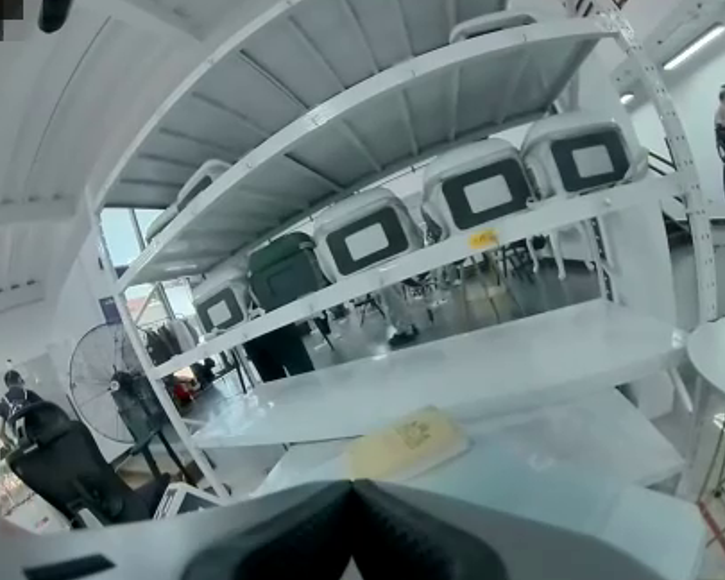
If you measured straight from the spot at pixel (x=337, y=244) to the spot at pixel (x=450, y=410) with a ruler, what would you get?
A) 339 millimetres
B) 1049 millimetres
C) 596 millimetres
C
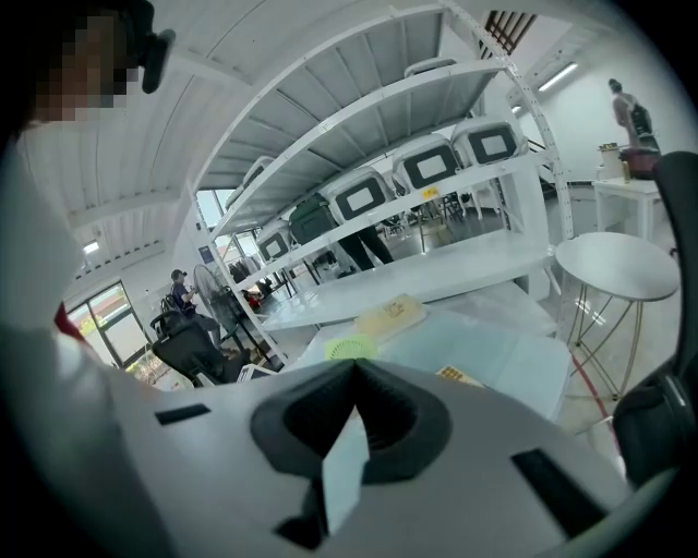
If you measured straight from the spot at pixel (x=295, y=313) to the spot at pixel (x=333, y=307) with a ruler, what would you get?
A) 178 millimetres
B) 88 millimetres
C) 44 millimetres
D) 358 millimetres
D
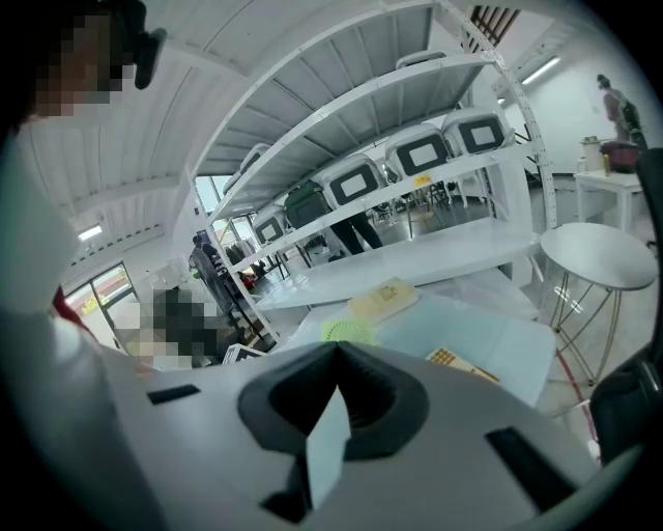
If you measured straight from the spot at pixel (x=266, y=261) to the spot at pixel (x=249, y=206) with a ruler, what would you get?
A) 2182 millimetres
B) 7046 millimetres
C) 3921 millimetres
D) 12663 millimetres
C
